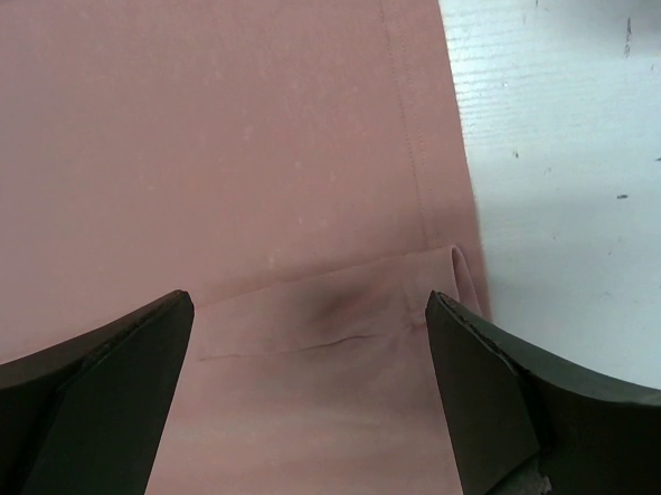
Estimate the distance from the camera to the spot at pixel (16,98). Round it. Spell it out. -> Nine inches
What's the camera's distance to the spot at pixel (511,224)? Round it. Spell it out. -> Eight inches
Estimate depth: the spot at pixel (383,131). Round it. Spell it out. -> Eight inches
